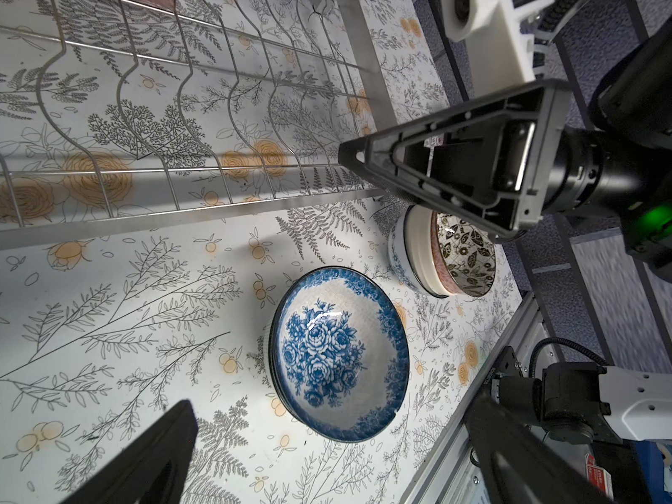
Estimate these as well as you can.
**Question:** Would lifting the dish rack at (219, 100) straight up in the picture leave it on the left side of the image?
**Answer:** Yes

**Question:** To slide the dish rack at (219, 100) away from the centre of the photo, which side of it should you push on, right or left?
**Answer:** Right

